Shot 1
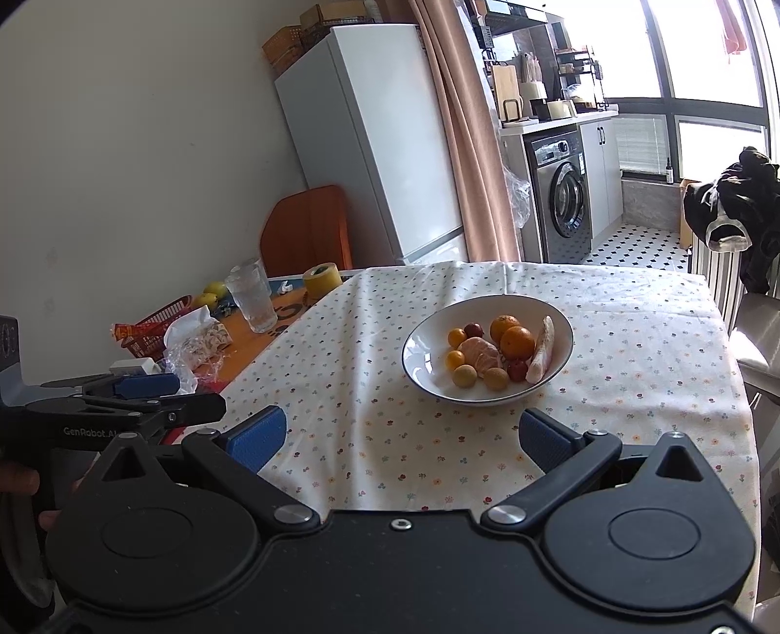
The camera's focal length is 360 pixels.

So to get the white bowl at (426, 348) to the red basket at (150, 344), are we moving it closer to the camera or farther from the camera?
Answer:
farther
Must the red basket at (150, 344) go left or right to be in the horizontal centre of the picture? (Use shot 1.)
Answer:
right
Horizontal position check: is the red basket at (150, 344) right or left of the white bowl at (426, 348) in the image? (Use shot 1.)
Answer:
left
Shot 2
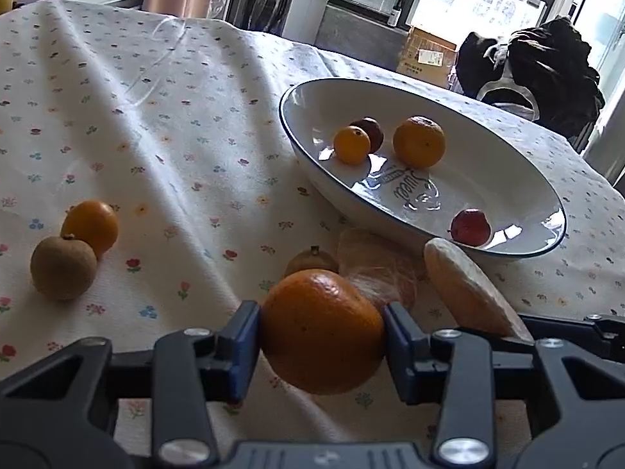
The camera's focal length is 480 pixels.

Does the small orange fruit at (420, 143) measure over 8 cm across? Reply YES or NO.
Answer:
NO
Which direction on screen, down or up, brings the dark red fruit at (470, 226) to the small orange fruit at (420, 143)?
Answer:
up
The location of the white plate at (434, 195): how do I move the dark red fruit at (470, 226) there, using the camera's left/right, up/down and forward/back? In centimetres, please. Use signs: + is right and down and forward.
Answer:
-0.9, -1.9, +5.6
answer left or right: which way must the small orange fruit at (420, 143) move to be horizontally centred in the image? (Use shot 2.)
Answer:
left
